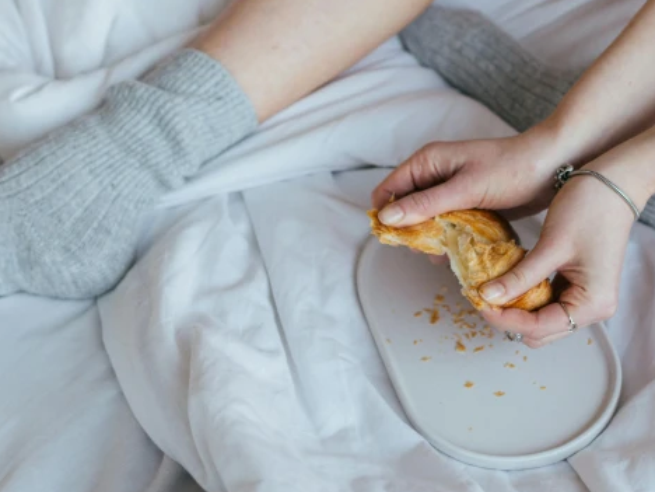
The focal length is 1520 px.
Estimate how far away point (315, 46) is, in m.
1.089
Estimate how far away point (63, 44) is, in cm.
112.9
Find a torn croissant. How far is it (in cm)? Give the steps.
Position in the image: (469, 251)
Opposite edges: (370, 210), (550, 288)
Apparent size = √((550 - 370)² + (288 - 210)²) = 196 px
Real size ≈ 12.4 cm
Depth = focal length · real size / apparent size = 1520 · 12.4 / 196 = 96.2 cm
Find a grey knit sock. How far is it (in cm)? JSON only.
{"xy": [538, 98], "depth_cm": 112.7}
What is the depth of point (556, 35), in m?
1.188
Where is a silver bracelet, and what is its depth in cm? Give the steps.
Position in the image: (592, 174)
Opposite edges: (559, 168), (638, 209)
Apparent size = √((638 - 559)² + (209 - 168)²) = 89 px
Real size ≈ 5.9 cm
Depth = focal length · real size / apparent size = 1520 · 5.9 / 89 = 100.8 cm
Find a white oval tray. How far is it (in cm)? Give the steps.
Position in the image: (480, 370)
Opposite edges: (357, 286), (592, 440)
Apparent size = √((592 - 357)² + (440 - 286)²) = 281 px
Real size ≈ 18.1 cm
Depth = focal length · real size / apparent size = 1520 · 18.1 / 281 = 97.9 cm
